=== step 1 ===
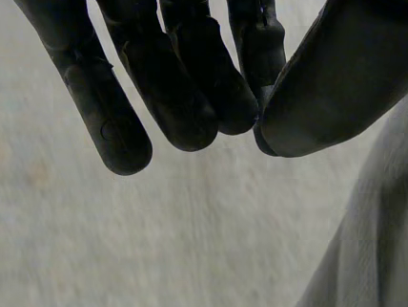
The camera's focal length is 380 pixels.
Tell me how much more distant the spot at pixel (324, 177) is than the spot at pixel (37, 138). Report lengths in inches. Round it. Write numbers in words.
seven inches
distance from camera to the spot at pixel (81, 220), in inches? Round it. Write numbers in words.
twenty-four inches
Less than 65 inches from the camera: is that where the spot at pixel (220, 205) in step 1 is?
yes
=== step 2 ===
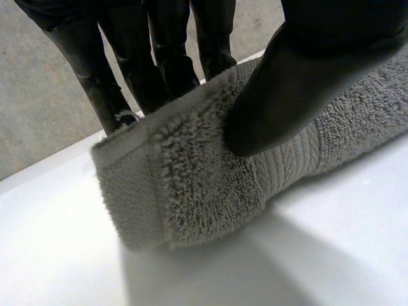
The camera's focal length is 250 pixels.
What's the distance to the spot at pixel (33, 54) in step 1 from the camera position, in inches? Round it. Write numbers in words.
twenty-five inches
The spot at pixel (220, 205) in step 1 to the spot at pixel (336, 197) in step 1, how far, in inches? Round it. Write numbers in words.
eleven inches
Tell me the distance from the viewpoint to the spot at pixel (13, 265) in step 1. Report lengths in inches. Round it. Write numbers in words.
twenty-two inches
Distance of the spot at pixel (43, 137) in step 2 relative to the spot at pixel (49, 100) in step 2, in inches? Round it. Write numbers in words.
three inches
